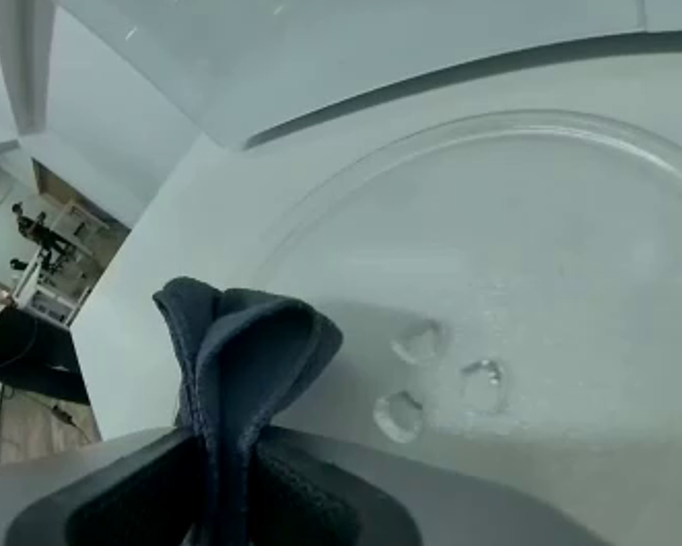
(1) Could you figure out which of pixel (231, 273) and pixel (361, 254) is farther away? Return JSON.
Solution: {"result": "pixel (231, 273)"}
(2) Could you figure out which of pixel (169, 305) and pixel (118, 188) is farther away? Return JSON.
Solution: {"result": "pixel (118, 188)"}
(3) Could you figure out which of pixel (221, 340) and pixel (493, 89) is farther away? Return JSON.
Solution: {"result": "pixel (493, 89)"}
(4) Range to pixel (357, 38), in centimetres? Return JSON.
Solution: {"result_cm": 18.3}
